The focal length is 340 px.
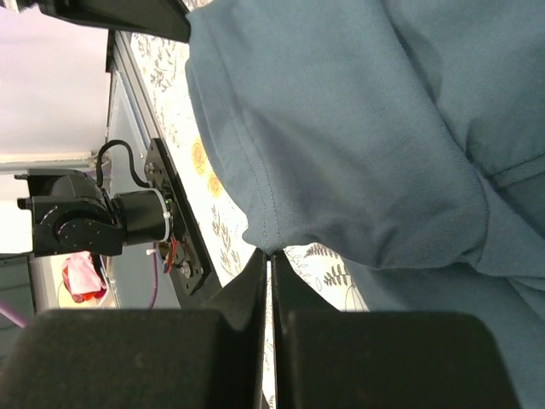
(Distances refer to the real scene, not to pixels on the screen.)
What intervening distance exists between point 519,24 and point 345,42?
0.065 metres

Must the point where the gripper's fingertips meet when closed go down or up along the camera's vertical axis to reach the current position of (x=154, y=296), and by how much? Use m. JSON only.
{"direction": "down", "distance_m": 0.114}

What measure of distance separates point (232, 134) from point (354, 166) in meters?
0.072

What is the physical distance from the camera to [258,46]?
7.50 inches

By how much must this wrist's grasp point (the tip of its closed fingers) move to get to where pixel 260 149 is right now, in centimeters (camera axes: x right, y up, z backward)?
(-0.5, 4.8, -1.5)

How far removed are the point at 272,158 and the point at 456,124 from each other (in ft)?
0.252

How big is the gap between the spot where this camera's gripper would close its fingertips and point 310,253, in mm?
77

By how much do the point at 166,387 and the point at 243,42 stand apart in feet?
0.668

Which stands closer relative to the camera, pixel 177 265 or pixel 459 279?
pixel 459 279

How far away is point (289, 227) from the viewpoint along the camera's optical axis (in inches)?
5.12

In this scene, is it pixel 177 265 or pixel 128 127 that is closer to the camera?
pixel 177 265

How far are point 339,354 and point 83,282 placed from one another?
2035mm

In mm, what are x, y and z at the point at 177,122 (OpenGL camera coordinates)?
(-106, 96, -371)

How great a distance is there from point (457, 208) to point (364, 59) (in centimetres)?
7.4

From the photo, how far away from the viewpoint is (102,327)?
0.033 metres

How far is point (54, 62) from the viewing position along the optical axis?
52.4 cm

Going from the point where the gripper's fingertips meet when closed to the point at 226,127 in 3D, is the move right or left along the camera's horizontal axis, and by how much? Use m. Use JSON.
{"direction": "left", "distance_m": 0.024}

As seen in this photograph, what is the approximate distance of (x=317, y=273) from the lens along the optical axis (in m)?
0.217

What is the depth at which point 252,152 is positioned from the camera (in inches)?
6.47

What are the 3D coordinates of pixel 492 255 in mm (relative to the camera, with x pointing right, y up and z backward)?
(73, -16, -110)

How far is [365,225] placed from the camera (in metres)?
0.140

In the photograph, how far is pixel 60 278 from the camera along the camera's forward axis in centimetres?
192.9

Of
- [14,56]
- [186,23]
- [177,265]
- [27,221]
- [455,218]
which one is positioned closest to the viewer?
[455,218]

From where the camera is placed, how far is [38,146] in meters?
0.628

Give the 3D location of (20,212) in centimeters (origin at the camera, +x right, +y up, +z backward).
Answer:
(-22.4, -0.4, -29.3)

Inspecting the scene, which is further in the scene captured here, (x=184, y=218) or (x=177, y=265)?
(x=177, y=265)

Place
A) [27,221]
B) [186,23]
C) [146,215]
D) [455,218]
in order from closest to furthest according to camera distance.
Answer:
[455,218], [186,23], [27,221], [146,215]
